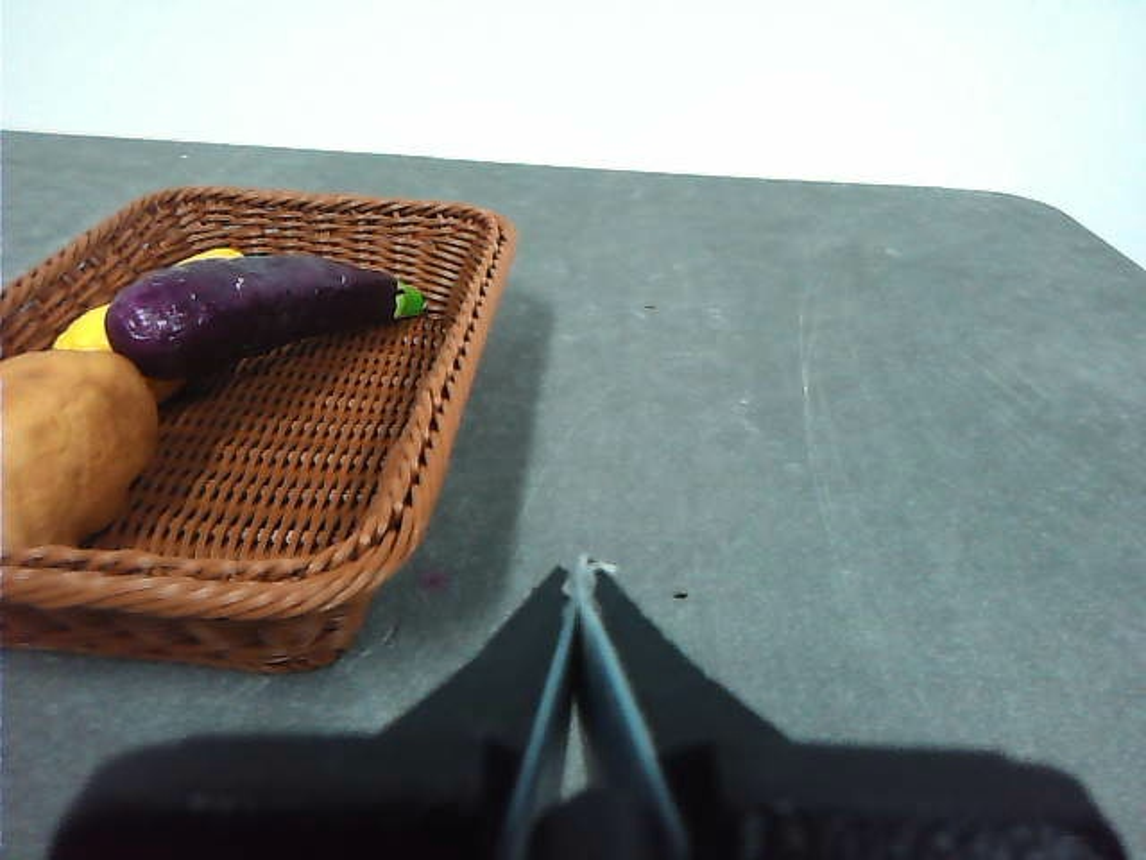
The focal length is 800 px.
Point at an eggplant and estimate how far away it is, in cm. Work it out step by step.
Pixel: (192, 318)
Endpoints: (251, 257), (272, 348)
Span in the image = √((272 − 251)² + (348 − 257)²) = 93 px
Real span ≈ 3.5 cm
Distance = focal length × real span ÷ span in the image = 800 × 3.5 ÷ 93 = 30.1 cm
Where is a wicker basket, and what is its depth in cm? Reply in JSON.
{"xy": [283, 497], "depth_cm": 28.9}
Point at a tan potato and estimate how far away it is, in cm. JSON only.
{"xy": [81, 416], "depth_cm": 24.2}
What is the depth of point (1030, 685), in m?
0.261
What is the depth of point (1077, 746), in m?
0.243
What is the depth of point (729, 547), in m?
0.306
